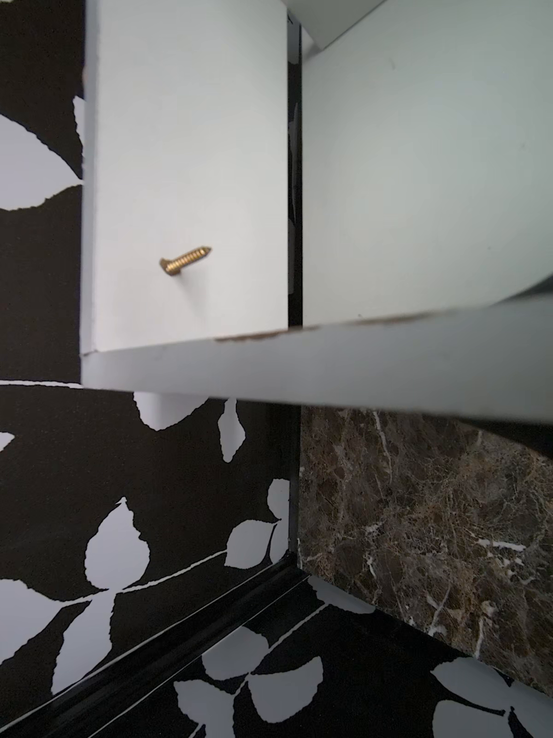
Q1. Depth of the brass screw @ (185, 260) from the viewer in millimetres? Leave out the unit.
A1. 105

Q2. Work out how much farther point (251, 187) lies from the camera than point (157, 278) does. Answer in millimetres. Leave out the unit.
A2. 33

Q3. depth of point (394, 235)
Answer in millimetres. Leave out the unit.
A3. 139

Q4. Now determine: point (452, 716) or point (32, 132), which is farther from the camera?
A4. point (452, 716)

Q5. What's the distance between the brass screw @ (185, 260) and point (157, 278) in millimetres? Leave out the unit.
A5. 11

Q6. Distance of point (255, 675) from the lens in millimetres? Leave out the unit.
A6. 352

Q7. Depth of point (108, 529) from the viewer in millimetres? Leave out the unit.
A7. 323

